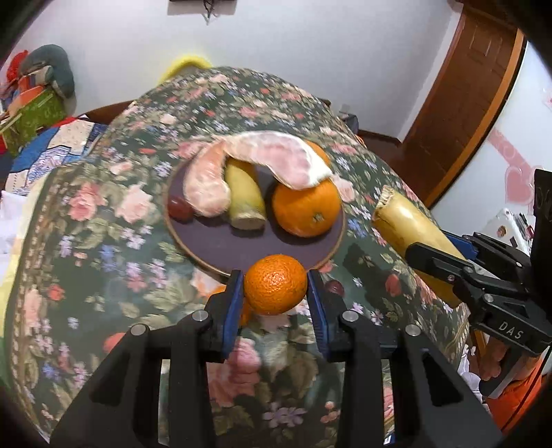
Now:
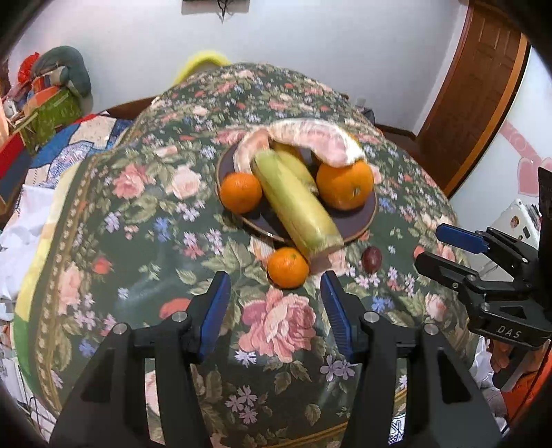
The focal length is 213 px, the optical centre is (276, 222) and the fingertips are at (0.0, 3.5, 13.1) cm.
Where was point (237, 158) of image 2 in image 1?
[186, 177]
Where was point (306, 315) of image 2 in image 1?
[249, 359]
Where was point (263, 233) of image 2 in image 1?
[206, 266]
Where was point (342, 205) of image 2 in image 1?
[302, 232]
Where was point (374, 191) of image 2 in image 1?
[344, 211]
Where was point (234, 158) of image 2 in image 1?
[184, 177]
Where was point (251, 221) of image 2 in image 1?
[195, 251]
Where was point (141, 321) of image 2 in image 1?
[89, 351]
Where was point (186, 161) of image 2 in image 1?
[139, 180]
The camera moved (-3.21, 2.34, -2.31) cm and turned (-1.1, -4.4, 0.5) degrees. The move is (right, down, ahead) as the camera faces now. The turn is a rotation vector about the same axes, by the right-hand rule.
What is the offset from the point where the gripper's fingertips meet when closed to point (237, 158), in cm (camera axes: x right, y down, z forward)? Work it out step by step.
Match in image 1: (186, 177)
Lens distortion: too large to triangulate
Depth by eye ≈ 23.0 cm
Right of the camera ≈ -4.4 cm
Down from the camera ≈ -7.3 cm
Offset = (right, down, depth) - fingertips = (-4.4, -7.3, 23.0) - (0.0, 3.5, 13.1) = (-4.4, -10.8, 9.9) cm
Between the fingers? no
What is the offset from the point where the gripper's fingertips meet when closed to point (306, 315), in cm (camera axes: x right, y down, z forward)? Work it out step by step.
Match in image 1: (249, 359)
Lens distortion: too large to triangulate
Depth by eye ≈ 15.6 cm
Right of the camera ≈ 2.4 cm
Down from the camera ≈ 7.4 cm
Offset = (right, down, depth) - fingertips = (2.4, 7.4, 15.6) - (0.0, 3.5, 13.1) = (2.4, 3.9, 2.5) cm
Between the fingers? no
